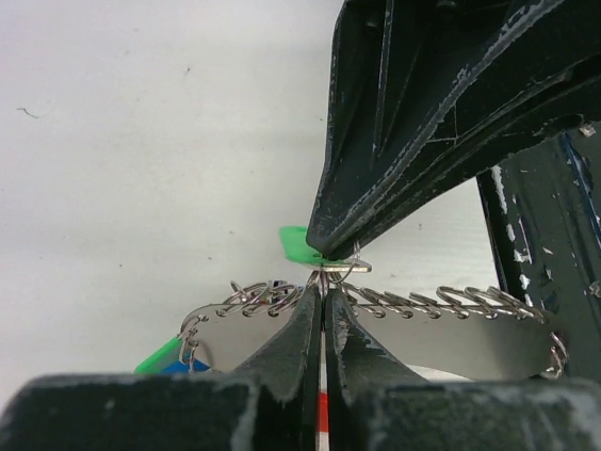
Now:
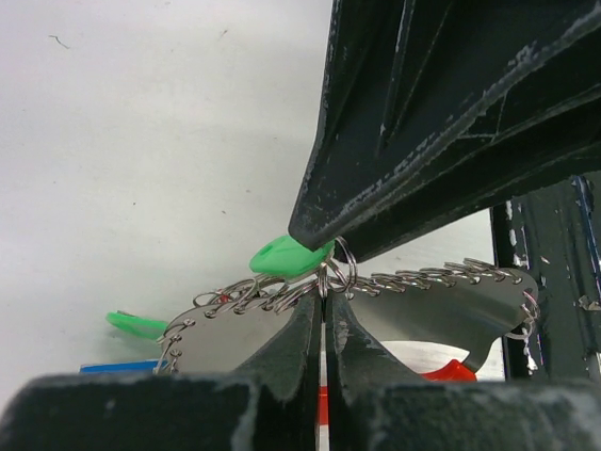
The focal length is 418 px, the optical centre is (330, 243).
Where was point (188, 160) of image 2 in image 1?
[169, 211]
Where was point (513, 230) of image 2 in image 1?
[510, 225]
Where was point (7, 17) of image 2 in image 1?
out of view
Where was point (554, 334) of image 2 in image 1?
[567, 328]
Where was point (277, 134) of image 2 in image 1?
[254, 167]
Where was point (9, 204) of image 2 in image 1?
[1, 287]
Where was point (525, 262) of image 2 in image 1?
[527, 257]
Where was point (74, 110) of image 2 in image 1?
[51, 180]
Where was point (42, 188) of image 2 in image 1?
[30, 265]
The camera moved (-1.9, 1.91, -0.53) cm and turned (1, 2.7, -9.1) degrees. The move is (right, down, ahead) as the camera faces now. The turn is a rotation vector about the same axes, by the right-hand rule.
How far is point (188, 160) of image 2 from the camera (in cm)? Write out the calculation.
Same point in image 1: (169, 211)
Lens distortion: small
With the camera's turn undone = (169, 211) rotated by (-1, -2.7, 9.1) degrees = (153, 191)
Parallax in x = 153 - 188 = -35 px
Pixels from centre = 153 - 330 = -177 px
Depth = (focal length * move right - pixels from centre * move ahead) / parallax = (418 * (-1.9) - (-177) * (-0.53)) / (-35) = (-794.2 - 93.81) / (-35) = -888.01 / (-35) = 25.4 cm
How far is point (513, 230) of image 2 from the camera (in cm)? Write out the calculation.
Same point in image 1: (510, 225)
Lens distortion: small
With the camera's turn undone = (510, 225) rotated by (-1, -2.7, 9.1) degrees = (487, 259)
Parallax in y = 259 - 230 = 29 px
Pixels from centre = 259 - 243 = 16 px
Depth = (focal length * move down - pixels from centre * move ahead) / parallax = (418 * 1.91 - 16 * (-0.53)) / 29 = (798.38 - (-8.48)) / 29 = 806.86 / 29 = 27.8 cm
